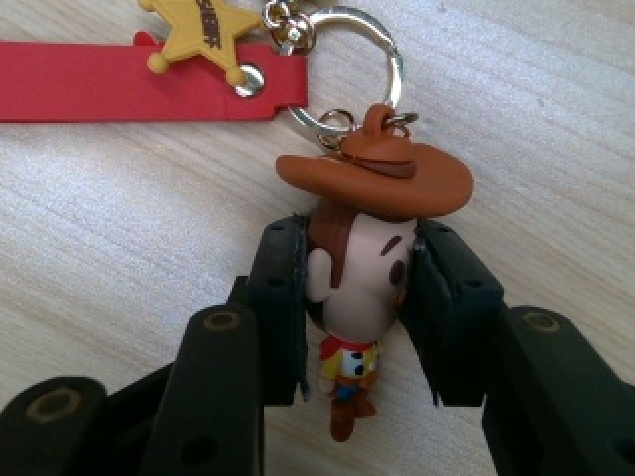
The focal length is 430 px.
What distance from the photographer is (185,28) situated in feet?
0.302

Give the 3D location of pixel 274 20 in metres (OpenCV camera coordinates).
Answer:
(-0.010, -0.051, 0.101)

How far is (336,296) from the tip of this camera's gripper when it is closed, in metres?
0.030

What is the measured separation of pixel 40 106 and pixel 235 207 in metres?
0.048

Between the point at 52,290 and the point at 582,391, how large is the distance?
0.116 m

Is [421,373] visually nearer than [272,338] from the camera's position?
No

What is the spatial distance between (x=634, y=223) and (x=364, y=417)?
8.6 centimetres

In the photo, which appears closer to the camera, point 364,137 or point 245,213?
point 364,137

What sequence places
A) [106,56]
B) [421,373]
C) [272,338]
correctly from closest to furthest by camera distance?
[272,338] → [106,56] → [421,373]

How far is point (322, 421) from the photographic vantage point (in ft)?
0.382

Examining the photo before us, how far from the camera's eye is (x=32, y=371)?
112 mm

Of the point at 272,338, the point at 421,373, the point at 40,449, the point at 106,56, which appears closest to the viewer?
the point at 40,449

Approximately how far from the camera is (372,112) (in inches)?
3.08

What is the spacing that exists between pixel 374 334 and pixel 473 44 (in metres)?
0.073

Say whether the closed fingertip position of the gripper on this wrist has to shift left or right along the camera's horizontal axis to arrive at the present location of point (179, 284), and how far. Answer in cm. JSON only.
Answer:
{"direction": "left", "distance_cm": 4.5}

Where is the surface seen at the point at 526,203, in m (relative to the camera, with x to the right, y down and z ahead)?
(0.053, -0.009, 0.109)

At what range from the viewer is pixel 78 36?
102 millimetres

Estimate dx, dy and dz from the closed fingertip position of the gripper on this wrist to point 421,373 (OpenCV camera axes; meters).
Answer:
(0.018, 0.030, 0.003)

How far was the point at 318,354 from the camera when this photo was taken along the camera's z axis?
9.6cm

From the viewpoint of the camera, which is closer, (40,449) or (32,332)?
(40,449)

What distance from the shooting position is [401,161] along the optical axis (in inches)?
2.97

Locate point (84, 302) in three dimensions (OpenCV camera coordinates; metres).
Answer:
(-0.060, 0.016, 0.110)

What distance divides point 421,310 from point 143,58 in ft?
0.265

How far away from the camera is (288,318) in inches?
2.86

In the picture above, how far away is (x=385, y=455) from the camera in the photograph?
0.389 ft

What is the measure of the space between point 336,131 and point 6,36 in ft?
0.266

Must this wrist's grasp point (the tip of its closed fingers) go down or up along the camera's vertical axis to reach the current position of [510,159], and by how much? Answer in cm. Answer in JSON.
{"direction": "up", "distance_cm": 2.6}
